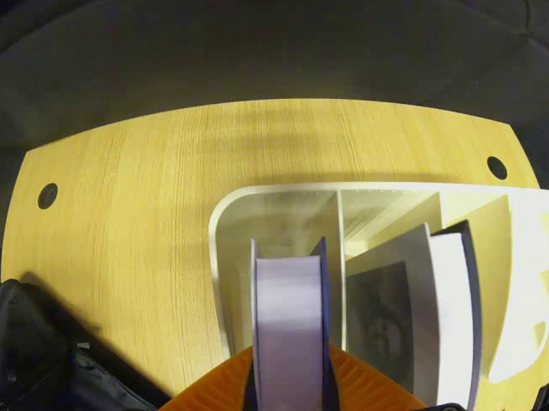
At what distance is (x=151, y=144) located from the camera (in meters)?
0.415

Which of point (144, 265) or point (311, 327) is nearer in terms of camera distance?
point (311, 327)

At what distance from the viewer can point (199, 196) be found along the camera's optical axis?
1.234 ft

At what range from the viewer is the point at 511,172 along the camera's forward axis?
0.386m

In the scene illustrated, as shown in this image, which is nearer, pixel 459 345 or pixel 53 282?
pixel 459 345

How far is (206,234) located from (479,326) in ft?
1.067

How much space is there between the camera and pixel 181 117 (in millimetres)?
431

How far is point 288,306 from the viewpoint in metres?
0.123

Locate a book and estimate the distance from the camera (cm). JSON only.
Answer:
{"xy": [289, 337], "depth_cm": 11.5}

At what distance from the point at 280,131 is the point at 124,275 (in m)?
0.337

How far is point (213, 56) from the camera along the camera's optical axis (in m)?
0.291

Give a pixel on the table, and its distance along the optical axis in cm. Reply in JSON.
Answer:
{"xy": [121, 210], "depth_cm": 37.4}

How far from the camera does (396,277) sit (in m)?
0.153

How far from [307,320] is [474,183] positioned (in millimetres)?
431

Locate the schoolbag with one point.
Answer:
(28, 346)

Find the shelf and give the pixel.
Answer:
(522, 286)

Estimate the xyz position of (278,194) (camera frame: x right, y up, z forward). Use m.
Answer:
(0.003, 0.008, 0.181)

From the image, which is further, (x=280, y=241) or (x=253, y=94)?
(x=253, y=94)

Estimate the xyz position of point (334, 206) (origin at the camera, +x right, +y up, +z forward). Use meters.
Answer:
(0.043, -0.001, 0.195)

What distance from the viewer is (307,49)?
28.6 cm

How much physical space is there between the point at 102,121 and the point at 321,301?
502 millimetres
